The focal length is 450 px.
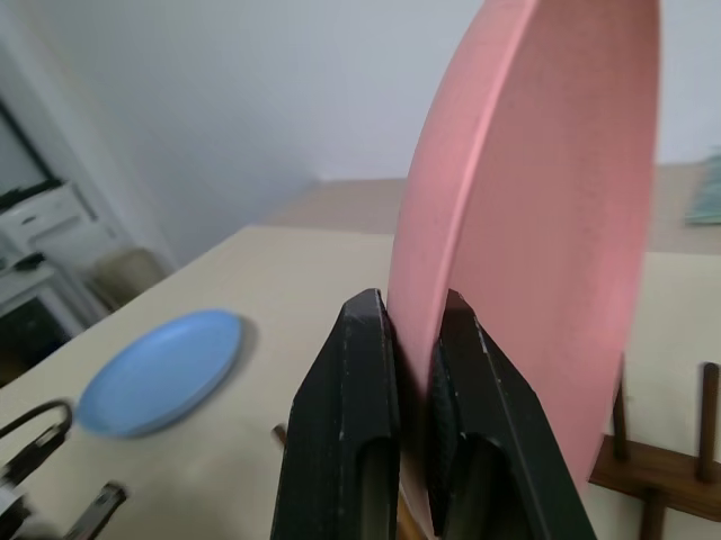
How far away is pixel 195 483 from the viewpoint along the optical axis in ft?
1.183

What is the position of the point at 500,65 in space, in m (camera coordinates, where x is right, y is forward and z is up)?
(0.022, 0.065, 0.030)

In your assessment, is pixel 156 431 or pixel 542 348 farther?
pixel 156 431

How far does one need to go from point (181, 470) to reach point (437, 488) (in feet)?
1.244

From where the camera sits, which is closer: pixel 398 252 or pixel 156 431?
pixel 398 252

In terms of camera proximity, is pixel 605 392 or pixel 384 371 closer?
pixel 384 371

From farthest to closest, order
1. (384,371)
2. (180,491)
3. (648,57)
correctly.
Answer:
(180,491), (648,57), (384,371)

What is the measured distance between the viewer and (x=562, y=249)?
173 mm

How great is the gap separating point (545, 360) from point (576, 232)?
0.053 metres

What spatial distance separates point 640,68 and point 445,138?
0.138 m

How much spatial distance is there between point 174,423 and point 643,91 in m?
0.454

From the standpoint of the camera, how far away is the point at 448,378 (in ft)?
0.208

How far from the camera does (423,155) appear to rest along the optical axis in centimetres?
7.6

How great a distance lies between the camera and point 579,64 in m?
0.142

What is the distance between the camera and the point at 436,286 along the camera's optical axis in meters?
0.067

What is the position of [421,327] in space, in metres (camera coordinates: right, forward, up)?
(0.010, 0.069, -0.009)

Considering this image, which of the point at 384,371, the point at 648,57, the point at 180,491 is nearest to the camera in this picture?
the point at 384,371

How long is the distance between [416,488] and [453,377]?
0.89 inches

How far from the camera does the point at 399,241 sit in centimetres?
7.7

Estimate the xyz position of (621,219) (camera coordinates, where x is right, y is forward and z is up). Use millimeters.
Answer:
(117, 194, 22)

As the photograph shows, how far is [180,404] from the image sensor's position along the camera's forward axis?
433 millimetres

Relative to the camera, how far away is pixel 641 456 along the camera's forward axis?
23.9 centimetres
